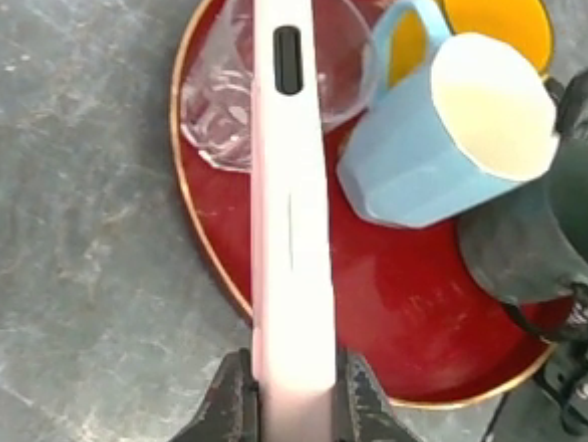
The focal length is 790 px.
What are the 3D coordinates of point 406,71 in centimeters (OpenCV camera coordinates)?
(6.3, -8.3, 44.4)

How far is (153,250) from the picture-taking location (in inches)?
16.32

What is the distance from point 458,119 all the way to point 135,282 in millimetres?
181

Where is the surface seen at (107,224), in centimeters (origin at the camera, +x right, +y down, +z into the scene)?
(-9.6, 0.2, 40.7)

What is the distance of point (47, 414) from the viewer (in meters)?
0.362

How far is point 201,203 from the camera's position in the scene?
0.431 metres

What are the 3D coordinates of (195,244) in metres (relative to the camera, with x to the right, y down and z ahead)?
(-0.053, 0.013, 0.427)

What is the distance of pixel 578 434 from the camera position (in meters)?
0.508

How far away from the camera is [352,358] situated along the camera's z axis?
136 mm

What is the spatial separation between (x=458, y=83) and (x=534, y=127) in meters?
0.050

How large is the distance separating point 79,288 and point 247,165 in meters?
0.117

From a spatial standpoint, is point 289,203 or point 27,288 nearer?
point 289,203

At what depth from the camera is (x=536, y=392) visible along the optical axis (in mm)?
506

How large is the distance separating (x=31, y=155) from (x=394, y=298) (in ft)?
0.721

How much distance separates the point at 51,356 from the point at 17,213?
7.2cm

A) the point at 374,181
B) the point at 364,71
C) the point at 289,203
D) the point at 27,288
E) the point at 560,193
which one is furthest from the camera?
the point at 560,193

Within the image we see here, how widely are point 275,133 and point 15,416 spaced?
264mm

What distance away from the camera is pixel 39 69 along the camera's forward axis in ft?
1.371

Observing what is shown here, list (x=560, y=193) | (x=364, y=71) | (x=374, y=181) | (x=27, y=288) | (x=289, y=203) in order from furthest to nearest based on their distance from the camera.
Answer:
(x=560, y=193), (x=374, y=181), (x=364, y=71), (x=27, y=288), (x=289, y=203)

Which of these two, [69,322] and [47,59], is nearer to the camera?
[69,322]

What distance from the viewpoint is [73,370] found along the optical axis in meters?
0.375

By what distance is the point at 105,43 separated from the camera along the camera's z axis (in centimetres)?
44.1

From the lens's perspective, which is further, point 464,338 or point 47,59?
point 464,338
